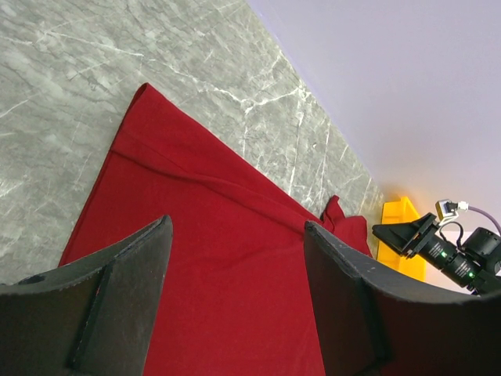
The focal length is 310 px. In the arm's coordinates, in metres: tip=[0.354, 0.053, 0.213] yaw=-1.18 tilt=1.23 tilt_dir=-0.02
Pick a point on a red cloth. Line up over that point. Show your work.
Red cloth: pixel (236, 316)
Going straight down, the gripper lands at: (85, 230)
Offset right in the picture ≈ 0.202 m
Offset up in the picture ≈ -0.108 m
Picture right, in the arm's axes = (cos(yaw), sin(yaw)) = (cos(-1.18), sin(-1.18)) = (0.381, -0.925)
Picture up, in the arm's axes = (-sin(yaw), cos(yaw)) = (0.925, 0.381)
Move = offset right × picture right + offset up × picture up = 0.202 × (0.381, -0.925) + (-0.108) × (0.925, 0.381) = (-0.023, -0.228) m
Goal = tip + move = (0.354, 0.053) + (-0.023, -0.228) = (0.331, -0.175) m
Length of the move = √((-0.023)² + (-0.228)²) = 0.229 m
Already lined up (within 0.02 m)? 0.229 ≥ 0.02, so no
